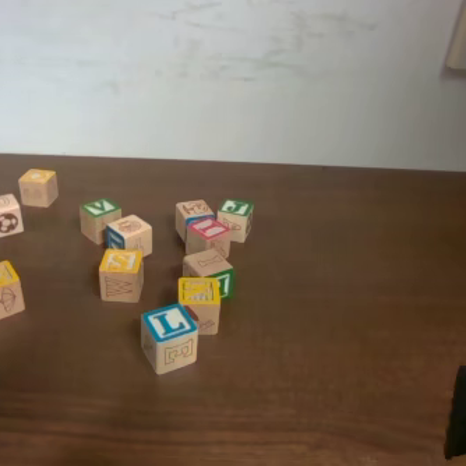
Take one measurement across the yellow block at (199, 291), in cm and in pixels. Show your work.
True span ≈ 3.0 cm
Opposite edges: (179, 291), (219, 291)
Apparent span = 219 − 179 = 40 px
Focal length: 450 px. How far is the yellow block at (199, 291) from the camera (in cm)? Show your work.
Depth = focal length × true span ÷ apparent span = 450 × 3.0 ÷ 40 = 33.8 cm
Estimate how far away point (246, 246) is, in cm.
44.8
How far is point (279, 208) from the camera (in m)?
0.52
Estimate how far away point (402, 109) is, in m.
0.60
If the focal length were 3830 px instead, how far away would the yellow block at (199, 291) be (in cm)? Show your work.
Depth = focal length × true span ÷ apparent span = 3830 × 3.0 ÷ 40 = 287.2 cm
